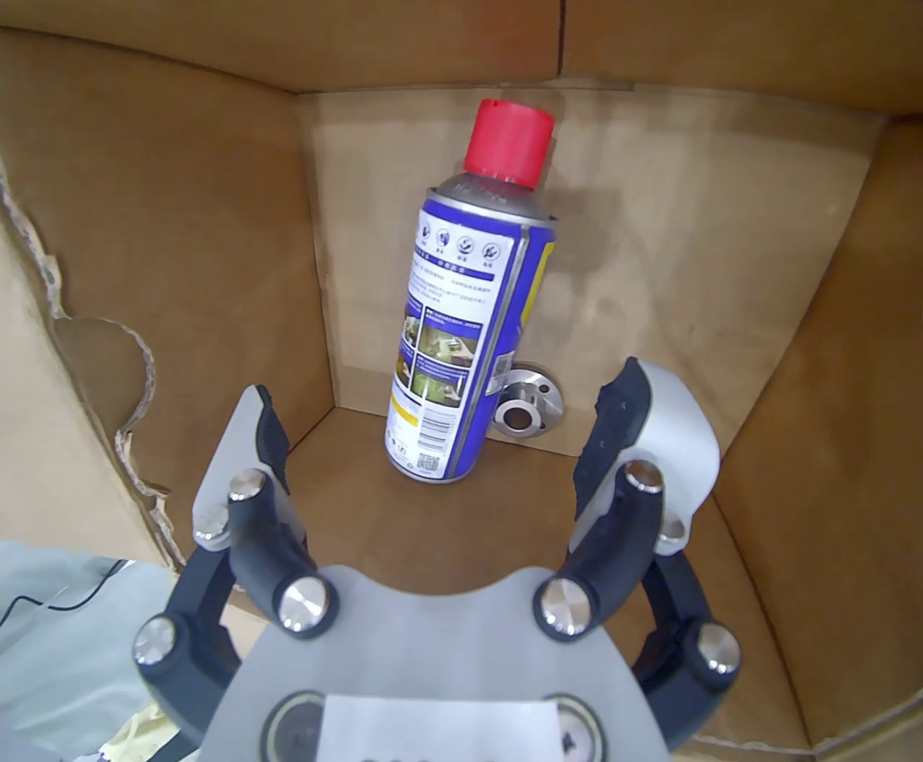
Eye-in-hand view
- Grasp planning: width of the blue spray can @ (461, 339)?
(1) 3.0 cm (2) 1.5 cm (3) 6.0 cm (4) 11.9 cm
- (3) 6.0 cm
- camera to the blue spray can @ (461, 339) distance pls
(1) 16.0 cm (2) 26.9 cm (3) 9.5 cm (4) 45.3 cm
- (1) 16.0 cm
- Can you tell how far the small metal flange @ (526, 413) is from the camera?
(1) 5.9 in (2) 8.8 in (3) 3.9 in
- (2) 8.8 in
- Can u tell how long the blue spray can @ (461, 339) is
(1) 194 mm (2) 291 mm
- (1) 194 mm
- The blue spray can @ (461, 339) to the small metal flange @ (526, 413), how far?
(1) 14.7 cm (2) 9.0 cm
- (2) 9.0 cm
